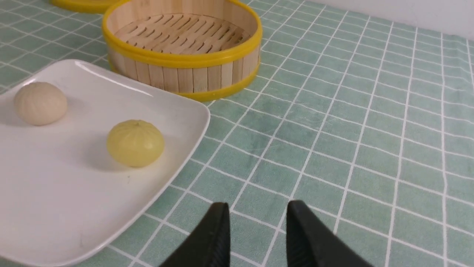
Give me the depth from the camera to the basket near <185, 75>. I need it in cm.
41.7 centimetres
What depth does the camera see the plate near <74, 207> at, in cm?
30.9 centimetres
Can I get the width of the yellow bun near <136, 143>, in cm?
5.6 centimetres
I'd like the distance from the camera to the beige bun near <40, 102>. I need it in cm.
36.7 centimetres
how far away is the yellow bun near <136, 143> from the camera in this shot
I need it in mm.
327 millimetres
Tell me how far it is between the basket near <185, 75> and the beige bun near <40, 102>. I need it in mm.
161 millimetres
